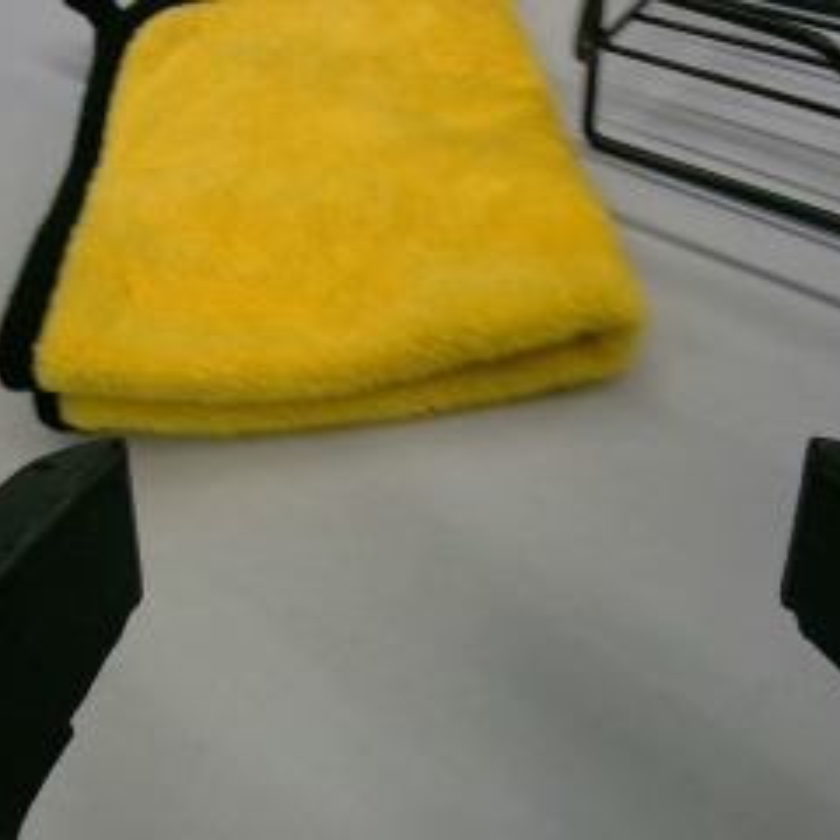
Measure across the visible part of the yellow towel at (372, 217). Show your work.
Physical size ≈ 15.7 cm
Opposite edges: (50, 217), (603, 217)
Apparent size = 603 − 50 = 553 px
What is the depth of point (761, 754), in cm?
13.5
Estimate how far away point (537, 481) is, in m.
0.171
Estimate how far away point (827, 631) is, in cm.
9.0
